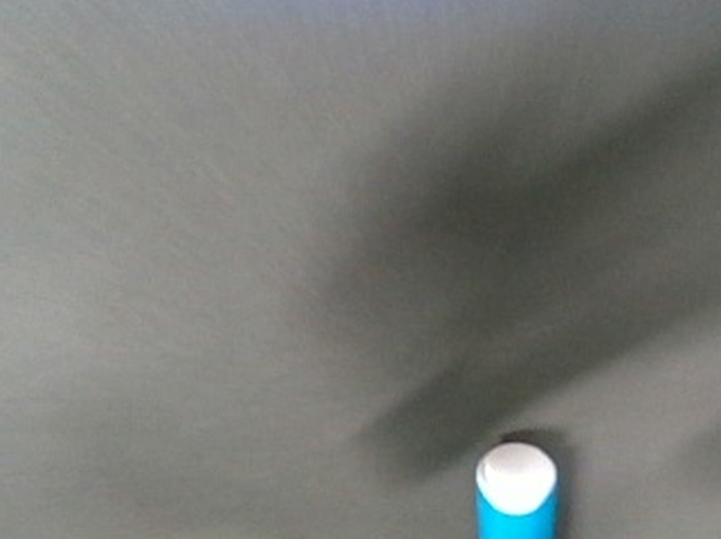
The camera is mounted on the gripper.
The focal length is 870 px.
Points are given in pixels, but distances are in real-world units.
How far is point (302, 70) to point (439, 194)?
Roughly 2.6 centimeters.
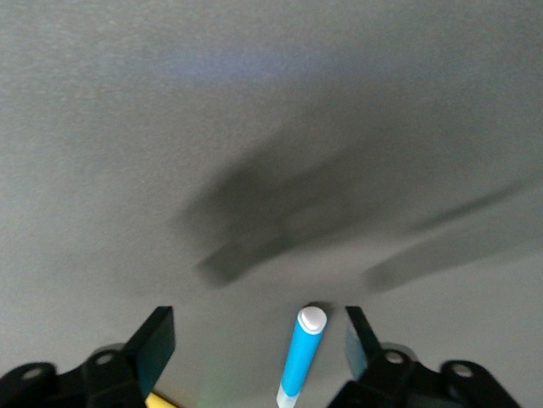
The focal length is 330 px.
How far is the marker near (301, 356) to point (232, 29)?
Roughly 16.3 centimeters.
